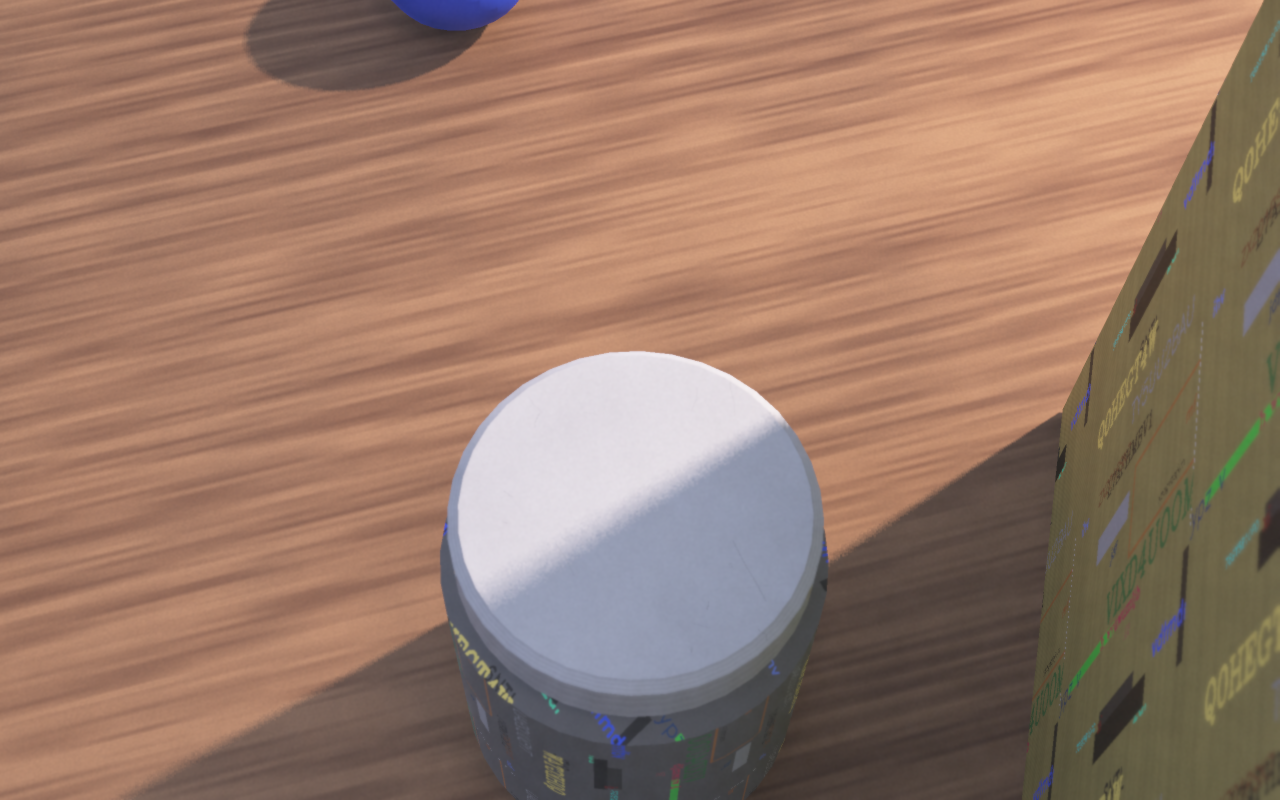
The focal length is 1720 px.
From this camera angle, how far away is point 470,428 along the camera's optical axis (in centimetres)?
40.4

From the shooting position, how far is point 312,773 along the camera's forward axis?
36.5 centimetres

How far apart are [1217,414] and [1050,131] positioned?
0.661 feet

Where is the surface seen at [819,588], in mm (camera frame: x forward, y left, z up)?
(305, -32, -33)

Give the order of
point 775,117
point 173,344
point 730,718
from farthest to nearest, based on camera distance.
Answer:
point 775,117 > point 173,344 > point 730,718

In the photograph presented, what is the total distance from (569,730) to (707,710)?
0.024 metres

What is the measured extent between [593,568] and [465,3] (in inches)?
7.86

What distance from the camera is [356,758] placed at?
1.202 feet

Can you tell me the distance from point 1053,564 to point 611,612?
0.137 meters

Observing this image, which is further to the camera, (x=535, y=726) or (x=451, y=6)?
(x=451, y=6)

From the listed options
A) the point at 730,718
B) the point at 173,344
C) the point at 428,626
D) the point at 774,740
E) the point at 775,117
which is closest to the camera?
the point at 730,718

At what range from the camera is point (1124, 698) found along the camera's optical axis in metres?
0.286

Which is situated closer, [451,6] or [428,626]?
[428,626]

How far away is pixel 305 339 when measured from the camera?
415 millimetres

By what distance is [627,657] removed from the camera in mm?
279

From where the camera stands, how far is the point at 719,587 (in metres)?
0.285

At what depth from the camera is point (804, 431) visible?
0.405 metres

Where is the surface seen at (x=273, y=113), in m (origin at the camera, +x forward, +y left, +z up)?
(0.447, 0.095, 0.074)

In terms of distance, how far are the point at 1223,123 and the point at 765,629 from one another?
117mm

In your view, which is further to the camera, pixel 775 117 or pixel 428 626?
pixel 775 117

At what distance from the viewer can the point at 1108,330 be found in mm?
367

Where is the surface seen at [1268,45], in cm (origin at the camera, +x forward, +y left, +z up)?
(27.3, -10.0, 5.6)

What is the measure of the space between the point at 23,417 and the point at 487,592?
0.172m
